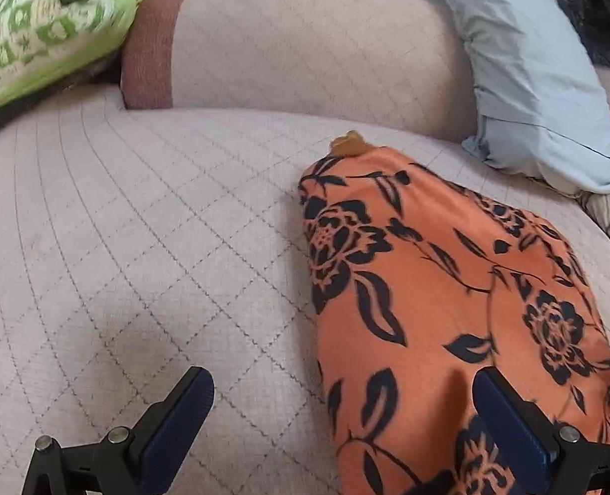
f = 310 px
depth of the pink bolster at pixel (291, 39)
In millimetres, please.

Approx. 322 millimetres

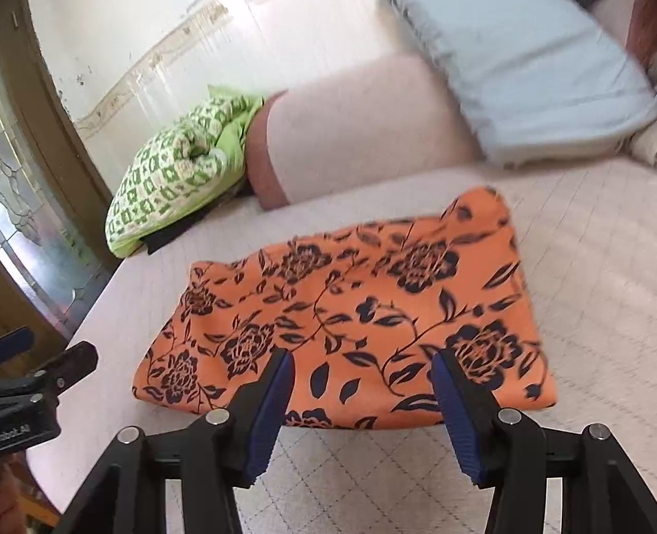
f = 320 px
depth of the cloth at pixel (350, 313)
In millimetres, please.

Approx. 322 millimetres

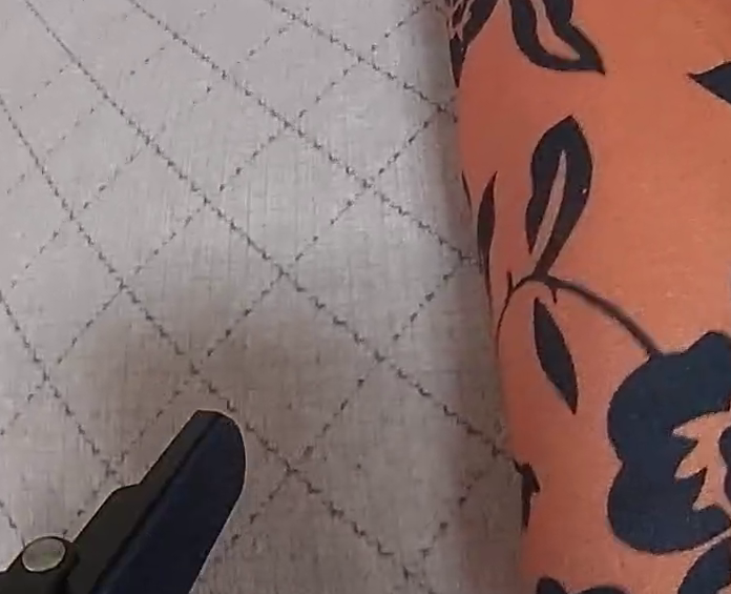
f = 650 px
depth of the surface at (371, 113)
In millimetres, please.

Approx. 186 millimetres

